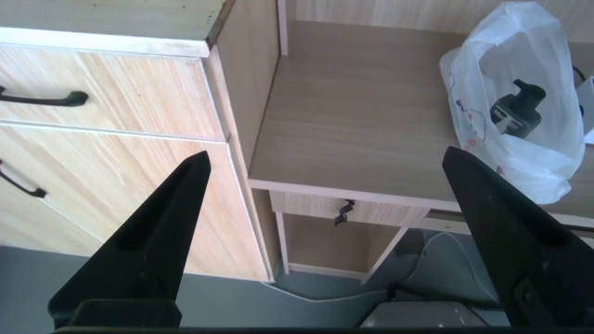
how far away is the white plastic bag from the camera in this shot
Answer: The white plastic bag lies at roughly 59.2 centimetres from the camera.
